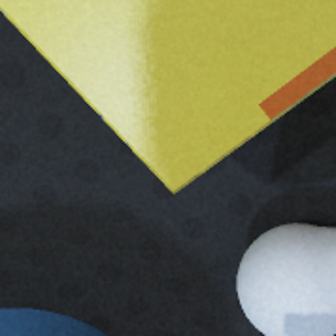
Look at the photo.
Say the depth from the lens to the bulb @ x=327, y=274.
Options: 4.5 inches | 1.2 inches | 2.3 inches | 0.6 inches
4.5 inches
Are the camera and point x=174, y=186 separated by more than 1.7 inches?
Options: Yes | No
Yes
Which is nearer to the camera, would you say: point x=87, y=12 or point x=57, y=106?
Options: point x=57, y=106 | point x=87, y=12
point x=87, y=12
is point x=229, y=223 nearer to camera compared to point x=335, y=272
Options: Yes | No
No
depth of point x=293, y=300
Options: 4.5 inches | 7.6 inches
4.5 inches
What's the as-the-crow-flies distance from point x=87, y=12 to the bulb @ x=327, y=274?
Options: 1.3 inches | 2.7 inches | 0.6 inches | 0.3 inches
2.7 inches
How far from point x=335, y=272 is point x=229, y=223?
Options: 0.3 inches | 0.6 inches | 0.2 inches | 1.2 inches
1.2 inches
